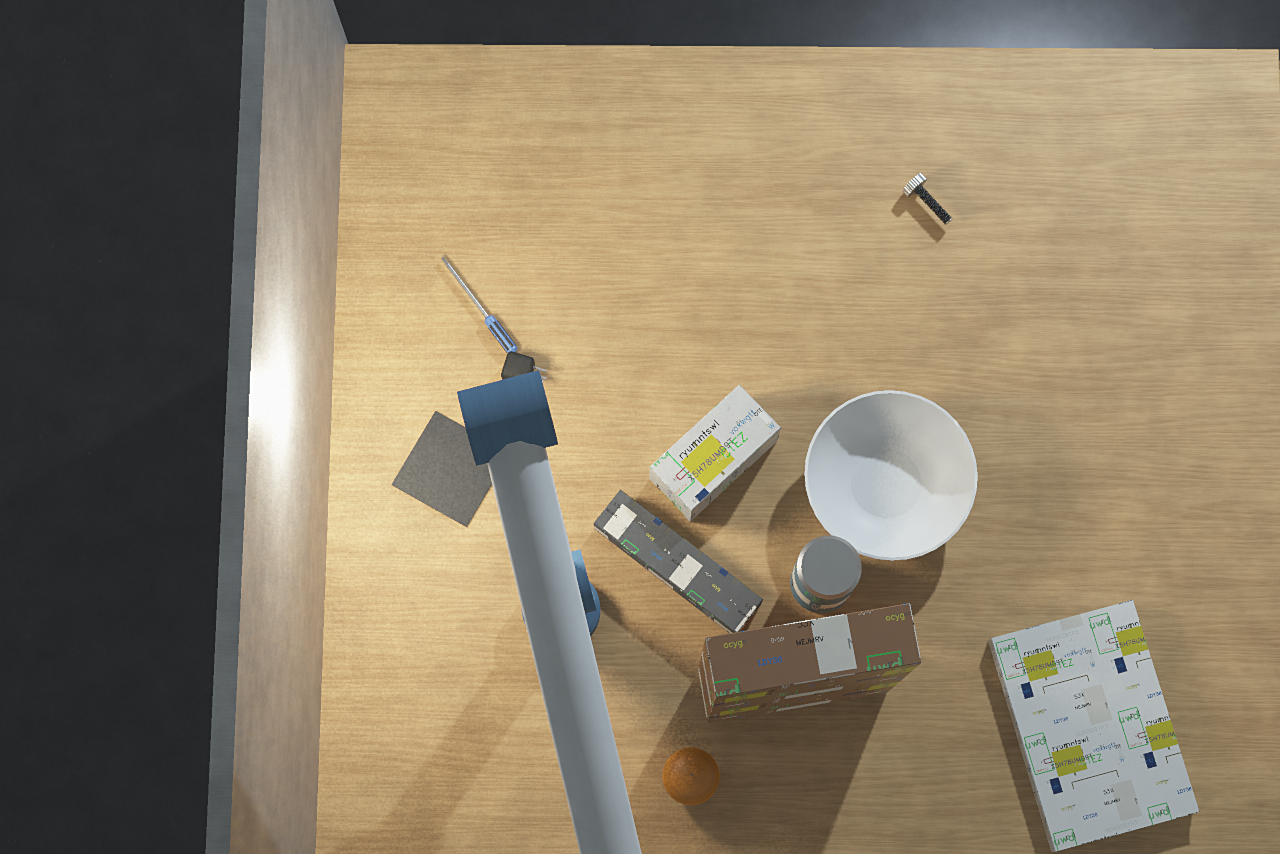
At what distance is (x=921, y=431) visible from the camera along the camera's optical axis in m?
2.445

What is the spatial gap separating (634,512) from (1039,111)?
64.7cm

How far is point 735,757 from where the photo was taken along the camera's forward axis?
2393 mm

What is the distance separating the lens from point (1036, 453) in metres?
2.459

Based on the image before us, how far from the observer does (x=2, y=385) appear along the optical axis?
3.415 metres

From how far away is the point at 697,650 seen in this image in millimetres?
2417

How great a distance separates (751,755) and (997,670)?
0.906 feet

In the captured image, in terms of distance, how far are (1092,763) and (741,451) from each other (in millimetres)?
490

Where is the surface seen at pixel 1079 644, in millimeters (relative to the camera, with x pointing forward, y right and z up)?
(2395, 463, -229)

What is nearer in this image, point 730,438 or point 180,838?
point 730,438

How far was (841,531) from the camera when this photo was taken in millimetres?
2411

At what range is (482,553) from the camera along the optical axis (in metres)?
2.439

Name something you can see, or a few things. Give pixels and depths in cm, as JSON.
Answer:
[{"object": "tile", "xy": [445, 471], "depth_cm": 245.4}, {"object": "bolt", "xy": [926, 197], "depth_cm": 249.9}]

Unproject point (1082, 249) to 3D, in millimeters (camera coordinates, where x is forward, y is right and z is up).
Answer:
(2505, 488, 196)

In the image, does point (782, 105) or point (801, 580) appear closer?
point (801, 580)

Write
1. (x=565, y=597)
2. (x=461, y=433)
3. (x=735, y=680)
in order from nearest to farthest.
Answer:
(x=565, y=597) < (x=735, y=680) < (x=461, y=433)

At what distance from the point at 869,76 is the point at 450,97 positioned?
1.543 feet

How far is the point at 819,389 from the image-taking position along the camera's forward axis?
2474 millimetres
